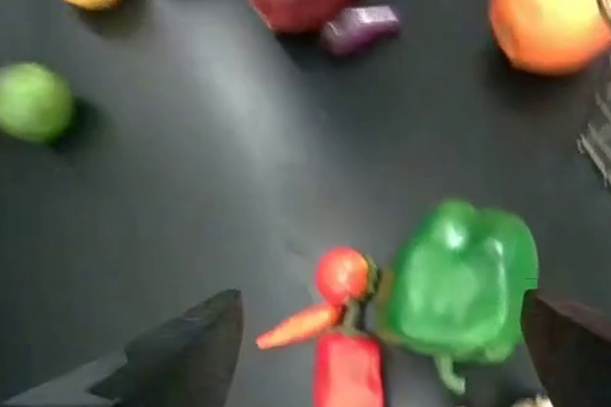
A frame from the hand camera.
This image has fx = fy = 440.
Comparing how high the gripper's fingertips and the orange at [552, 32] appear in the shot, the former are lower.
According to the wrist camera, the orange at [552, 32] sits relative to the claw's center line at 8 cm up.
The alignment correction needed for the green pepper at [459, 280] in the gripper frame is 4 cm right and 3 cm down.
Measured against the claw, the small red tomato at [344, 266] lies left.
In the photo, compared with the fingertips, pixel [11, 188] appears higher.
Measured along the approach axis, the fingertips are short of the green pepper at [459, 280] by 8 cm.
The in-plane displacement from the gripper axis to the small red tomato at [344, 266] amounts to 2 cm left and 5 cm down.
